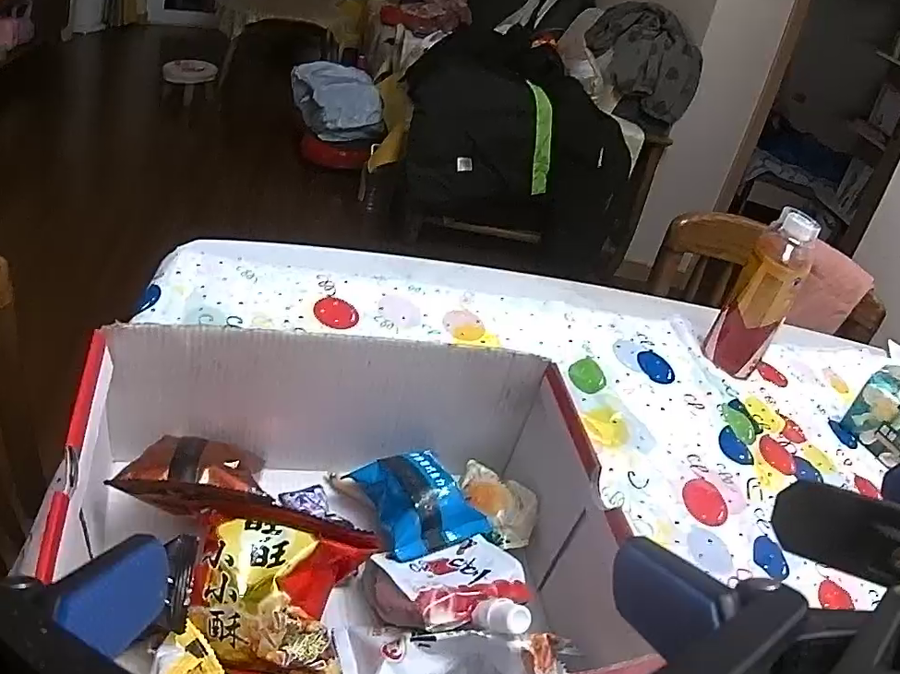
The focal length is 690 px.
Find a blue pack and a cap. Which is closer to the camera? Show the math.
Blue pack: at (421, 504), depth ≈ 39.3 cm
Cap: at (498, 617), depth ≈ 32.1 cm
Comparison: 32.1 < 39.3
Closer to the camera: cap
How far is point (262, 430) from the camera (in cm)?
43.2
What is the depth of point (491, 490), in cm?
43.4
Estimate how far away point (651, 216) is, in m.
2.34
